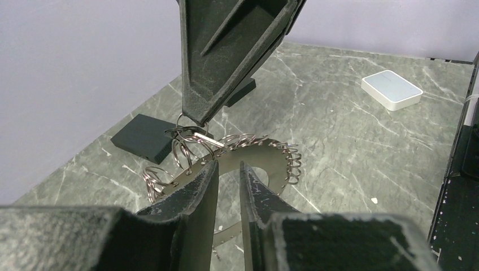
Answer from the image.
Input: Teleop here, how wide is the white box so I can set the jaws in cm? Return JSON.
Output: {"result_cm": 10.8}
Input: depth of the white box
(Unit: cm) Return JSON.
Output: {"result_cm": 50.4}
